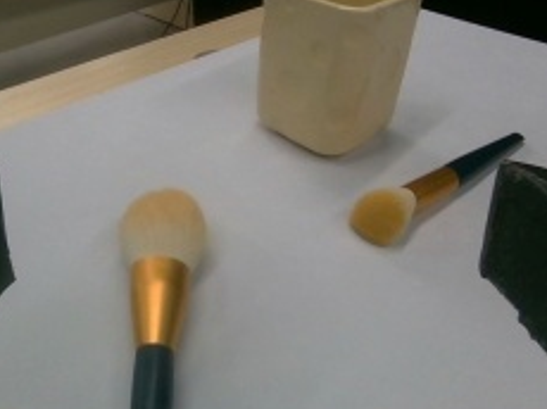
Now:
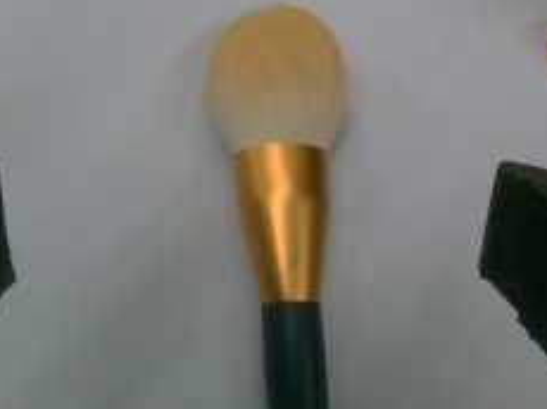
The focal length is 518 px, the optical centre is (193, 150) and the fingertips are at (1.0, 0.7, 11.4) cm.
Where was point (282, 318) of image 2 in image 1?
[149, 356]
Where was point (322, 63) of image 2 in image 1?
[185, 214]
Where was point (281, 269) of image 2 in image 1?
[151, 324]
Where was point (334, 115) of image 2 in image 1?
[193, 244]
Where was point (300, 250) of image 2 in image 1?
[164, 315]
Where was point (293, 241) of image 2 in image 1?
[160, 310]
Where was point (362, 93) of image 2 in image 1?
[225, 247]
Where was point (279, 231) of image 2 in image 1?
[151, 304]
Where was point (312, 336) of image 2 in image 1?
[166, 367]
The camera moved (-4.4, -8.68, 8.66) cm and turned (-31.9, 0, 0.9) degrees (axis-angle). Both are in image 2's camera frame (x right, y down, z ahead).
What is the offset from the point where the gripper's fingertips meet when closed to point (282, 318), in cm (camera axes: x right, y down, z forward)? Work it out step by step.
Match in image 1: (149, 356)
Lens distortion: small
Corrected for the turn = (149, 356) rotated by (31.9, 0, -0.9) degrees = (152, 57)
Parallax in y = 57 - 318 = -261 px
Pixels from centre = 57 - 150 = -93 px
Depth = (focal length * move down - pixels from centre * move ahead) / parallax = (518 * (-8.68) - (-93) * 8.66) / (-261) = (-4496.24 - (-805.38)) / (-261) = -3690.86 / (-261) = 14.1 cm
Right of the camera = (x - centre x) * depth / focal length = (282 - 193) * 14.1 / 518 = 2.4 cm
Down from the camera = (y - centre y) * depth / focal length = (318 - 150) * 14.1 / 518 = 4.6 cm
From the fingertips = (right, down, depth) - fingertips = (2.4, 4.6, 14.1) - (1.0, 0.7, 11.4) = (1.4, 3.9, 2.7) cm
Between the fingers? no
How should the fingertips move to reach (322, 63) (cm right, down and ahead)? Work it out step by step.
Match in image 1: (185, 214)
Lens distortion: small
Corrected for the turn = (185, 214) rotated by (31.9, 0, -0.9) degrees = (183, -90)
Parallax in y = -90 - 63 = -153 px
Pixels from centre = -90 - 150 = -240 px
Depth = (focal length * move down - pixels from centre * move ahead) / parallax = (518 * (-8.68) - (-240) * 8.66) / (-153) = (-4496.24 - (-2078.4)) / (-153) = -2417.84 / (-153) = 15.8 cm
Right of the camera = (x - centre x) * depth / focal length = (322 - 193) * 15.8 / 518 = 3.9 cm
Down from the camera = (y - centre y) * depth / focal length = (63 - 150) * 15.8 / 518 = -2.7 cm
From the fingertips = (right, down, depth) - fingertips = (3.9, -2.7, 15.8) - (1.0, 0.7, 11.4) = (2.9, -3.4, 4.4) cm
Between the fingers? no
